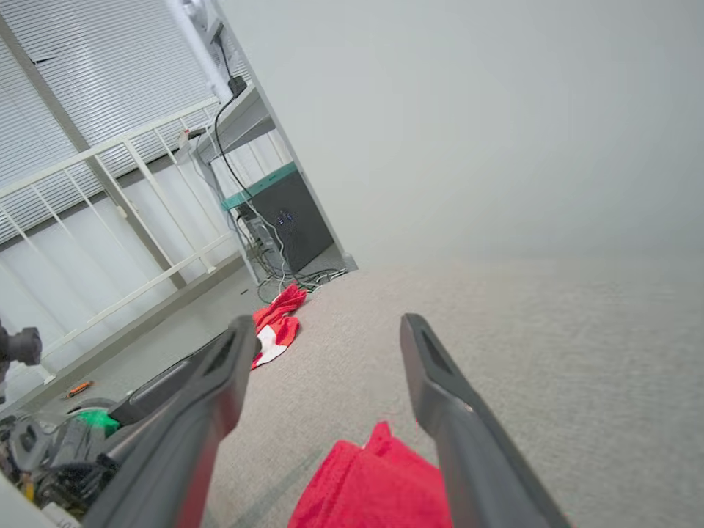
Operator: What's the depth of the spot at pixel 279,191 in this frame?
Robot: 191.3 centimeters
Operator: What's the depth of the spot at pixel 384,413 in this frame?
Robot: 26.5 centimeters
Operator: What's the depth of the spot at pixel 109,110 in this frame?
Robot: 219.3 centimeters
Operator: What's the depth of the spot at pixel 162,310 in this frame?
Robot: 247.7 centimeters
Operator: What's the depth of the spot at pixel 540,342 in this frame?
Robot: 26.9 centimeters
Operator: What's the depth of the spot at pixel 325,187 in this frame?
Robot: 101.2 centimeters
